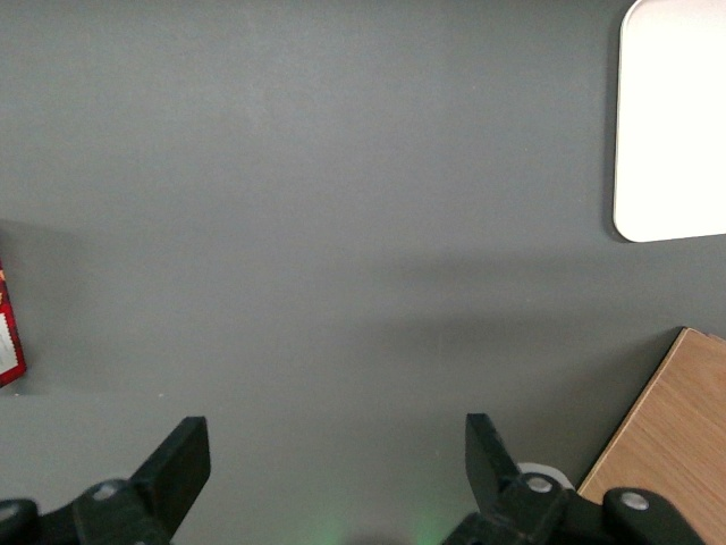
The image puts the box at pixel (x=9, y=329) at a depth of 565 mm.
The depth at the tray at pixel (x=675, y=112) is 484 mm.
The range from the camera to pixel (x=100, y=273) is 549 mm.
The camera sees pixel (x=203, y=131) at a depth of 501 mm.
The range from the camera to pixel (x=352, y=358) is 575 mm.
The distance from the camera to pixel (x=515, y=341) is 565 mm.
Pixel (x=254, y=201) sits 522 mm from the camera.
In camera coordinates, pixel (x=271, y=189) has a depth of 518 mm.
